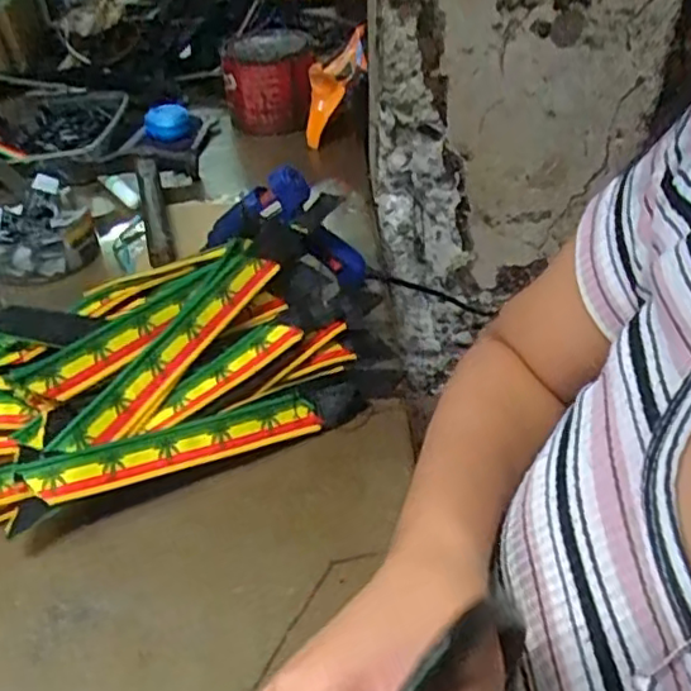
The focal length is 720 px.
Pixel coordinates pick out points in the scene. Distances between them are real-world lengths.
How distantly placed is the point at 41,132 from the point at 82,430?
0.581 m

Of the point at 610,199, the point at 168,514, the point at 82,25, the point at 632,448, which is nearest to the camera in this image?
the point at 632,448

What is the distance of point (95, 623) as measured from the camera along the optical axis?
37.1cm

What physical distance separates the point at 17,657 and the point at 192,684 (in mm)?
90

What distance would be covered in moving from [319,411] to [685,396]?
26.8cm

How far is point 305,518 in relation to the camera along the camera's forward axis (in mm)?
418

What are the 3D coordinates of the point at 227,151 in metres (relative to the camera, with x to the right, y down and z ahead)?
(-0.136, -0.223, 0.829)

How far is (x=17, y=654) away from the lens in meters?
0.359

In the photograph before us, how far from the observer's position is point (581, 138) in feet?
1.829

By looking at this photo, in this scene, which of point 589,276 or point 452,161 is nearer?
point 589,276

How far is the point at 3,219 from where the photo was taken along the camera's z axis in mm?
609

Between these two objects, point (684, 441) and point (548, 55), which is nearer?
point (684, 441)

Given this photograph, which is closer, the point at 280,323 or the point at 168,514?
the point at 168,514

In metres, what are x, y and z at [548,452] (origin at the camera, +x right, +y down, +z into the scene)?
(0.081, 0.042, 0.287)

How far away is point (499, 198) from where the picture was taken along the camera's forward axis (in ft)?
1.936

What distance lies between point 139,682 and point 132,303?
23.0cm

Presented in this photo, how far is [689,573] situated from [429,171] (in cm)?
44.0

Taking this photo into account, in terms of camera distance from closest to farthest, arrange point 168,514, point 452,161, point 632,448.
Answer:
point 632,448, point 168,514, point 452,161

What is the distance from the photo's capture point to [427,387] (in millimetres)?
728

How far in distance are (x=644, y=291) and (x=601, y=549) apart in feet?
0.326

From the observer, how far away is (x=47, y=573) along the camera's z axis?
1.296 ft

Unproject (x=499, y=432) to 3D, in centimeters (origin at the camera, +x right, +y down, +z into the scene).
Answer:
(7.2, 4.0, 33.6)

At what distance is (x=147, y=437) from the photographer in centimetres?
41.9
